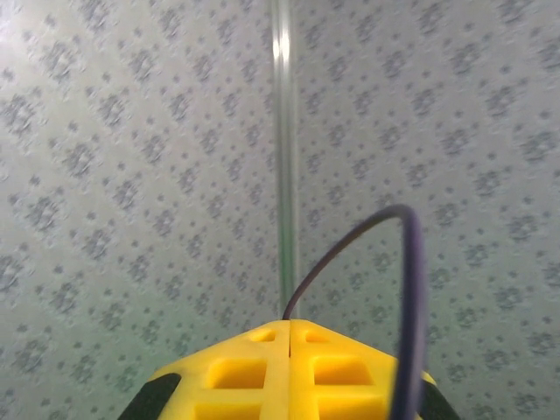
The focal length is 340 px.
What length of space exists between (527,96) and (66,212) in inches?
26.95

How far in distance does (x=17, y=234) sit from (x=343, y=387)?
0.522 metres

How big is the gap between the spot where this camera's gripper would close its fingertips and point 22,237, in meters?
0.493

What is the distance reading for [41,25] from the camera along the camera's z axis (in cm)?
42.2

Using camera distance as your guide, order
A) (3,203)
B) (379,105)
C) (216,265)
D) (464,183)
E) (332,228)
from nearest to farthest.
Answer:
(3,203)
(464,183)
(379,105)
(216,265)
(332,228)

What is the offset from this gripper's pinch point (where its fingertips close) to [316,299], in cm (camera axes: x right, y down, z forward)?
(8.0, 19.2, 78.2)

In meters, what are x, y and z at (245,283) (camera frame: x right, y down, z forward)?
(-0.090, 0.171, 0.800)

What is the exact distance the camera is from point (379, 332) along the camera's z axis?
77.8 centimetres

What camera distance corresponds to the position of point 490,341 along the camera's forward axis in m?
0.622

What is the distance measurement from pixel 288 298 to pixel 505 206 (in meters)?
0.546

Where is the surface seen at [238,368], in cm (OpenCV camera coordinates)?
(-1.0, 3.3, 7.2)

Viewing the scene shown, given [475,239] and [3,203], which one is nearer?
[3,203]

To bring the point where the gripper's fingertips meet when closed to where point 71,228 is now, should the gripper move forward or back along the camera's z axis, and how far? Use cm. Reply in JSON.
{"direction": "forward", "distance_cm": 39.6}

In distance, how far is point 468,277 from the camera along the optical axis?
0.620 m

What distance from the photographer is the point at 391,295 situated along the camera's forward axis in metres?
0.732

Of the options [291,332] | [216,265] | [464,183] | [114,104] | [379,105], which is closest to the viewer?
[291,332]

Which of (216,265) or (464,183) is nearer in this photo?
(464,183)

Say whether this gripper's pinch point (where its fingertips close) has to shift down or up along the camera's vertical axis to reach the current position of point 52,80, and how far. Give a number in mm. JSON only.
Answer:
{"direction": "up", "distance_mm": 204}

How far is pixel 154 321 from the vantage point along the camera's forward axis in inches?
24.58

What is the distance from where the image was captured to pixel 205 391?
0.059m

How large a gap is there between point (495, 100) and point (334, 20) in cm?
32.7

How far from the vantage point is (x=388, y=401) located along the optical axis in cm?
5.6

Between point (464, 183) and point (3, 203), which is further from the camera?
point (464, 183)

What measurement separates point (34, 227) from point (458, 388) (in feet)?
2.613

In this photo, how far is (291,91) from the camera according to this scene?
0.752 m

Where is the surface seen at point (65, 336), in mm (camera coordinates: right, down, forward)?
(-328, 189, 509)

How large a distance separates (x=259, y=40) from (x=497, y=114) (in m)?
0.462
